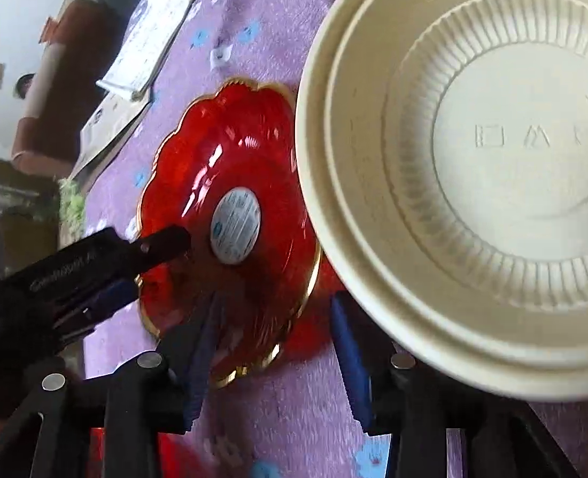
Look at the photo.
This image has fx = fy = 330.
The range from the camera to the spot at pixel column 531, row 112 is 92 mm.
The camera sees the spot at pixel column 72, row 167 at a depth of 1059 mm.
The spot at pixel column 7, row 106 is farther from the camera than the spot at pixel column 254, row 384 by 1467 mm.
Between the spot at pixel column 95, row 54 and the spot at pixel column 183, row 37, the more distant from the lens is the spot at pixel column 95, row 54.
